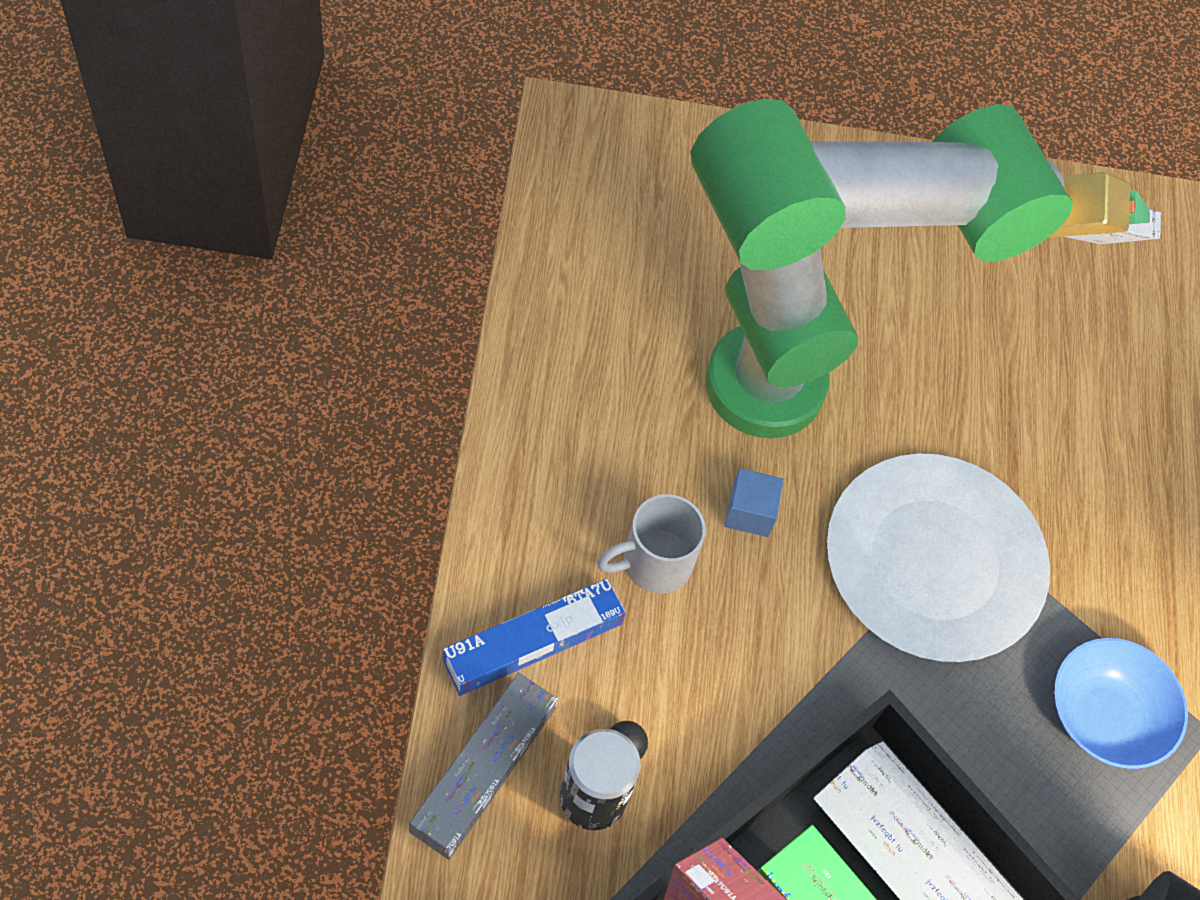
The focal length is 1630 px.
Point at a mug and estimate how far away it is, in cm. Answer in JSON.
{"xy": [663, 537], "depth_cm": 172.8}
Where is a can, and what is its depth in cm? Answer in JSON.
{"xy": [599, 779], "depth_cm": 148.0}
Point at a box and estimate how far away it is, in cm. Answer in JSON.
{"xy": [533, 636], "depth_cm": 163.0}
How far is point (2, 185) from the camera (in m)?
2.728
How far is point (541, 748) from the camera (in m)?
1.613
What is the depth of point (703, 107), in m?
2.007
